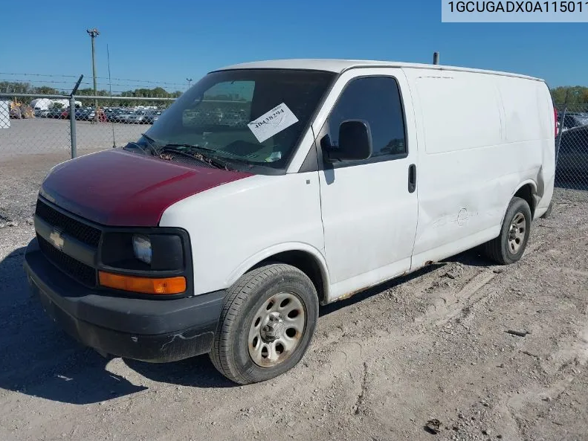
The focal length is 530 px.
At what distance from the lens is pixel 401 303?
15.9 feet

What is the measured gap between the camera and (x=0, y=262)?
5.54 meters

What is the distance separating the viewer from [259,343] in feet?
11.4

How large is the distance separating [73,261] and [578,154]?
11336mm

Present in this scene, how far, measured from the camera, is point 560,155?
1177 centimetres

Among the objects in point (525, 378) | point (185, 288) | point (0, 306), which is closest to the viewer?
point (185, 288)

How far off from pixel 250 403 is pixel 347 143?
5.91 ft

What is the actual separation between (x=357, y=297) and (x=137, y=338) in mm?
2542

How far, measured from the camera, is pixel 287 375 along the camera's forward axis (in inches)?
143

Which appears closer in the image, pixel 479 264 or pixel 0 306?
pixel 0 306

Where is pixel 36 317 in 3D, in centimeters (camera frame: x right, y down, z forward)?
(-213, 80, 441)

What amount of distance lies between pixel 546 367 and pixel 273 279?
2.10m

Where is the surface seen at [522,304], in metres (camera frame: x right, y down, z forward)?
(2.14, 0.78, 4.90)

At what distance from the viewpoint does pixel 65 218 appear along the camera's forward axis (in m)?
3.42

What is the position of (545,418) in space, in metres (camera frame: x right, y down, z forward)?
(1.53, 1.20, 3.19)

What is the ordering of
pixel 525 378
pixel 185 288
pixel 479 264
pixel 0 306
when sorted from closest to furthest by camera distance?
pixel 185 288, pixel 525 378, pixel 0 306, pixel 479 264

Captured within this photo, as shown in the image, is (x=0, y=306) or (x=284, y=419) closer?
(x=284, y=419)

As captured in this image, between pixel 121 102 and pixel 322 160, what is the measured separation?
8.00m

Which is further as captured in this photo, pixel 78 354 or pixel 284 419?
pixel 78 354

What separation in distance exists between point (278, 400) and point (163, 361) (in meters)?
0.79

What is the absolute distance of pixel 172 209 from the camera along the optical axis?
9.68 feet

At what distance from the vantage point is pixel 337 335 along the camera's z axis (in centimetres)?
422

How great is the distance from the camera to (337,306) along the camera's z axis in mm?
4797
